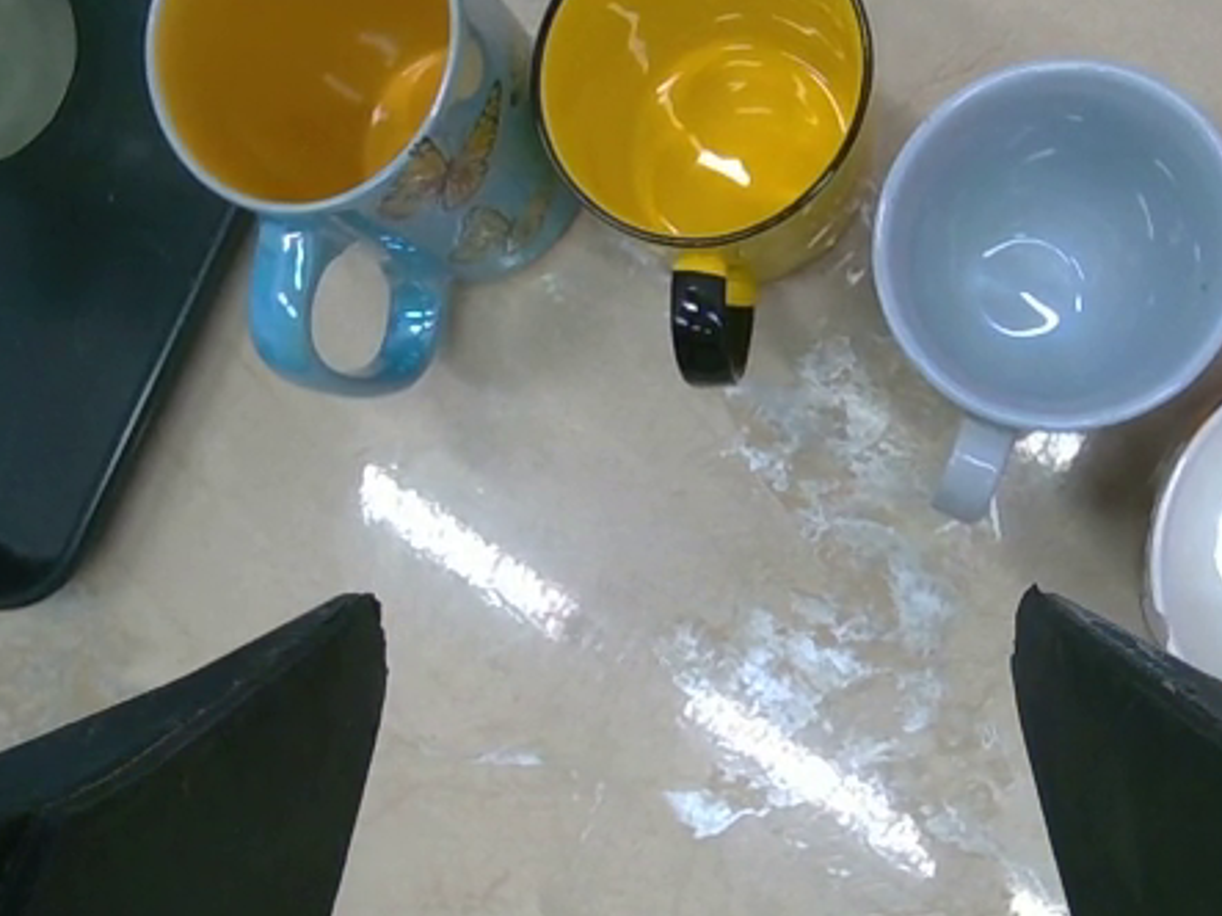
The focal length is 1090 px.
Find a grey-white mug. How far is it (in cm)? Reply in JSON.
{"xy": [1066, 208], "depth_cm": 29.9}
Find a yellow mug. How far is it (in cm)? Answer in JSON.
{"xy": [704, 48], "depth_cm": 34.2}
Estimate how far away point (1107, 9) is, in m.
0.337
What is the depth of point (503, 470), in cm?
37.5
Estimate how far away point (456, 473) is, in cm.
37.8
